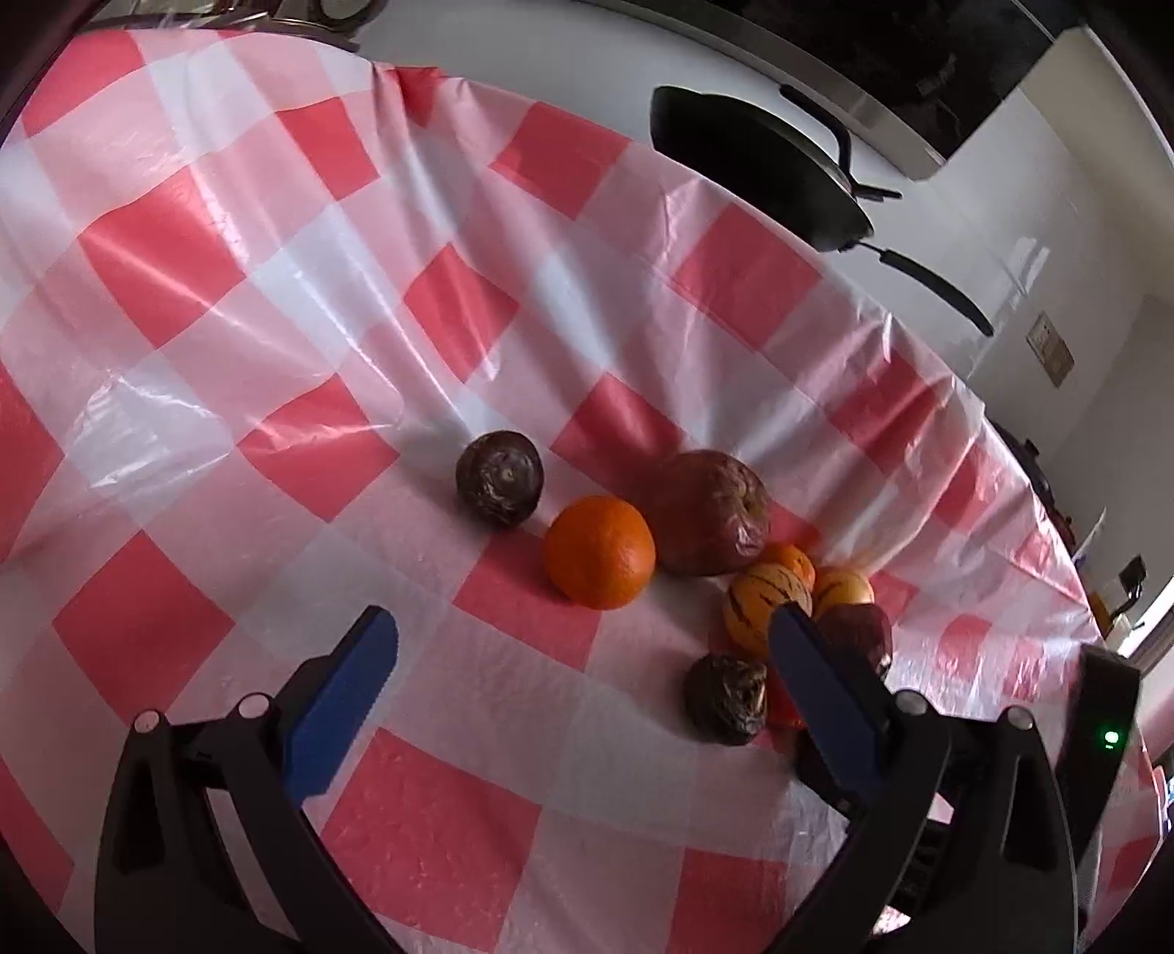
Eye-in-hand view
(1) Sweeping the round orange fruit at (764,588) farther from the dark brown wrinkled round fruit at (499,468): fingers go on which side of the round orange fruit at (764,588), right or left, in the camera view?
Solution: Left
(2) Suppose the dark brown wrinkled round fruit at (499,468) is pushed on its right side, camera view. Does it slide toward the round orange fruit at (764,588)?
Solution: No
